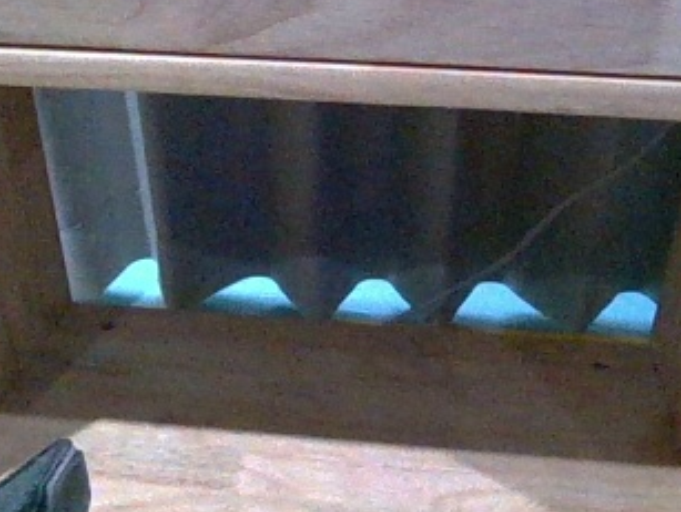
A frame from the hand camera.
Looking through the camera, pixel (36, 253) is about 773 millimeters away.
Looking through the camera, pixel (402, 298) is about 891 millimeters away.
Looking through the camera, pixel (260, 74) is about 417 millimeters away.
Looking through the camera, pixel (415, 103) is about 411 millimeters away.
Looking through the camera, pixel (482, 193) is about 844 millimeters away.
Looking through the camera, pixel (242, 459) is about 666 millimeters away.
